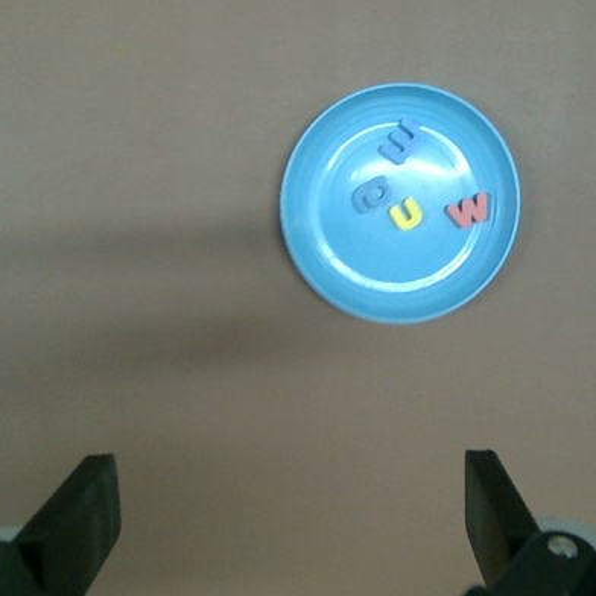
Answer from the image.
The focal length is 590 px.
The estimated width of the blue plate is 19.8 cm.
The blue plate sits 50.0 cm from the camera.
